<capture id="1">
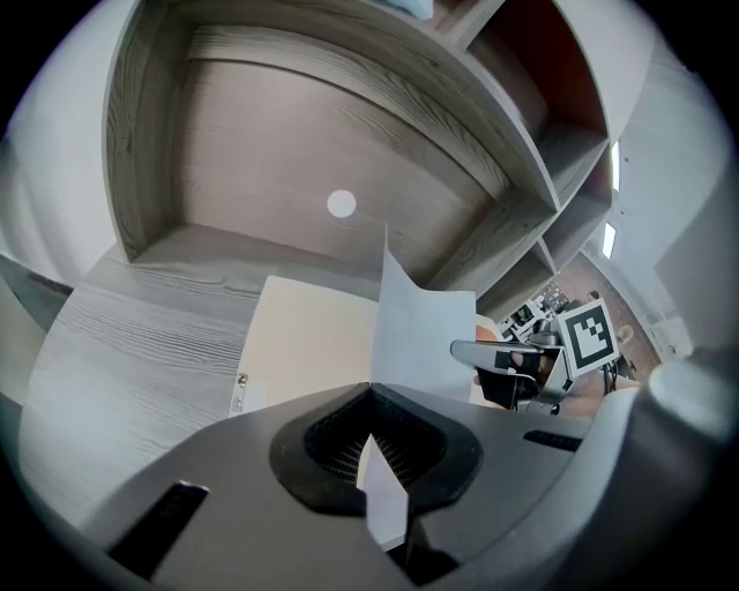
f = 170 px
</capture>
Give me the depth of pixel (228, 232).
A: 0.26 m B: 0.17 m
A
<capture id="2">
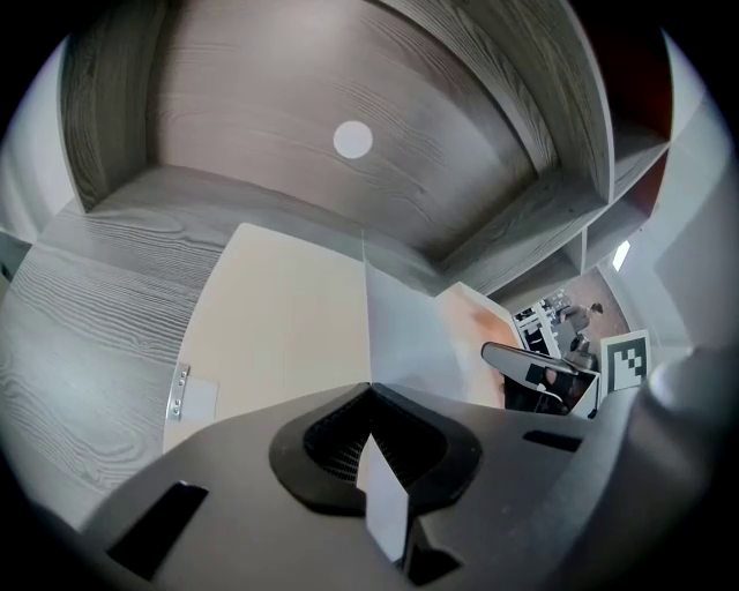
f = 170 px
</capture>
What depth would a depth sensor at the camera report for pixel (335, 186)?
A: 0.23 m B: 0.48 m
A
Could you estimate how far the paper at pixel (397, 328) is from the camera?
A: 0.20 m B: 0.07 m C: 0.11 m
A
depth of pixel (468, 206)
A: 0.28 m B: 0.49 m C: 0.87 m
A
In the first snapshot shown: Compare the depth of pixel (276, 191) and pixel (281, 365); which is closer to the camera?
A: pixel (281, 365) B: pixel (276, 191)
A
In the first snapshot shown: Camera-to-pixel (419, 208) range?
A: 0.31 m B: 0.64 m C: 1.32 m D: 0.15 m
A
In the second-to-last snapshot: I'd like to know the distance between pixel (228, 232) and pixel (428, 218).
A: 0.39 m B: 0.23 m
A
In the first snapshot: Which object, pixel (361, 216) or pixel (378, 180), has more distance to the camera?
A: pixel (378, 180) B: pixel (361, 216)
B
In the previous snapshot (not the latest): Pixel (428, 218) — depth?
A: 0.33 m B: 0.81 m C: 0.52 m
A
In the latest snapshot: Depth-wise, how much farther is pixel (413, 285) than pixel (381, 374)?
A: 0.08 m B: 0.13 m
B
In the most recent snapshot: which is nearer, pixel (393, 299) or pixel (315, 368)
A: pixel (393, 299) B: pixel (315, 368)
B
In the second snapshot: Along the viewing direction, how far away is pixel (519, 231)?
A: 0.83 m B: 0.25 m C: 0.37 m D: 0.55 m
B
